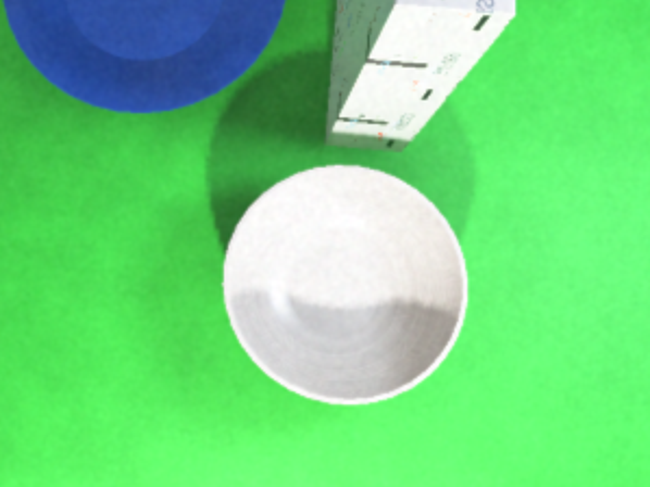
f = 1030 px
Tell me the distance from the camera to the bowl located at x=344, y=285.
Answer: 80.0 centimeters.
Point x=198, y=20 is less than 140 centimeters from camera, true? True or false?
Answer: True.
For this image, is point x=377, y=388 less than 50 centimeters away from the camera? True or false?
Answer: False.
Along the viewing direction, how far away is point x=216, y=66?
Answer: 80.2 centimeters.
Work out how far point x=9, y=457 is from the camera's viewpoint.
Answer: 75.4 centimeters.
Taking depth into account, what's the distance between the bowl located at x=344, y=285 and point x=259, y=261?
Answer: 6.7 centimeters.
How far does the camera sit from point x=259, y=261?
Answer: 78.3 centimeters.
